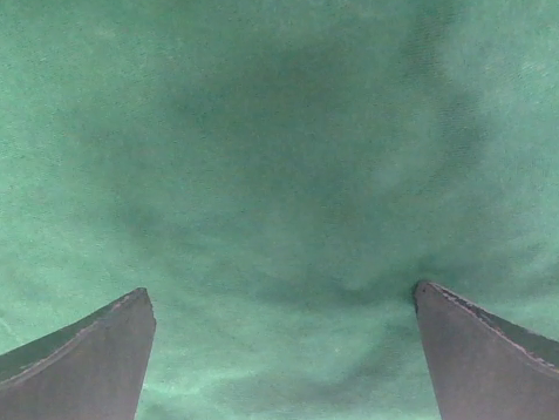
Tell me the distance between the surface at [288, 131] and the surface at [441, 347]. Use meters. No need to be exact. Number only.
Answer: 0.07
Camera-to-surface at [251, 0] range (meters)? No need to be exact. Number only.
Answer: 0.11
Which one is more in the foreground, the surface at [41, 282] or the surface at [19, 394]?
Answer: surface at [19, 394]
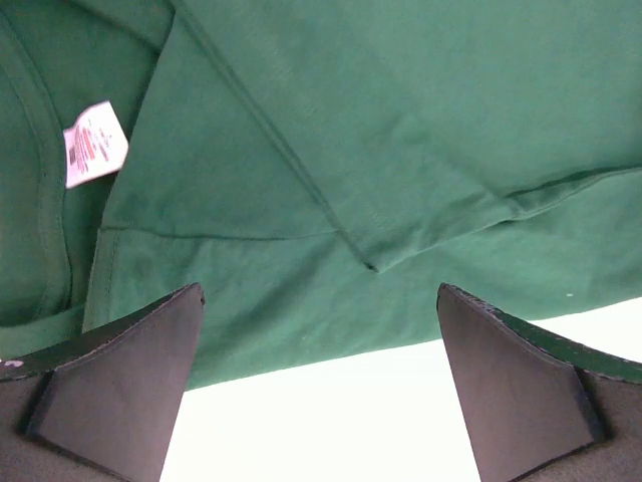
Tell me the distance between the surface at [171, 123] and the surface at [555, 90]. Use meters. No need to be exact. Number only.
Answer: 0.22
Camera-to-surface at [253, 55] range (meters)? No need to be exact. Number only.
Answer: 0.18
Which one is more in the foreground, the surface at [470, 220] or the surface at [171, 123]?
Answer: surface at [171, 123]
